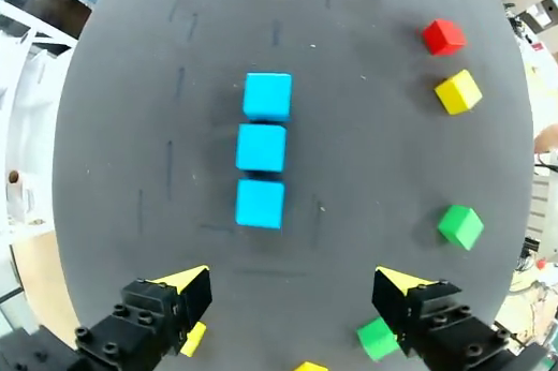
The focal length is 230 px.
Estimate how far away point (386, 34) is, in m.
0.169
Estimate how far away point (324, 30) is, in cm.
16.8
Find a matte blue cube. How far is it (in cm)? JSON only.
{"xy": [261, 198], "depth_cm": 15.0}
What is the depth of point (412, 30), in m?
0.168
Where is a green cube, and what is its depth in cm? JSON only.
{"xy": [460, 225], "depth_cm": 15.6}
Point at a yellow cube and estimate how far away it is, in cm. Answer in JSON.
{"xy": [458, 92], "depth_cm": 14.6}
